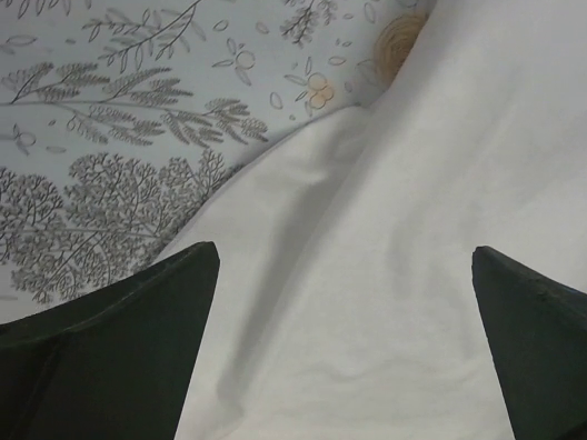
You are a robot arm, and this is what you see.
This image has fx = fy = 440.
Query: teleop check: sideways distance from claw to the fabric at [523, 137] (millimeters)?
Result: right 97
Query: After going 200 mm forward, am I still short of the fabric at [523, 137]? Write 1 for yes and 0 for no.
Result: 0
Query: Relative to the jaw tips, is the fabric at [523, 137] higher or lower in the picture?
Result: higher
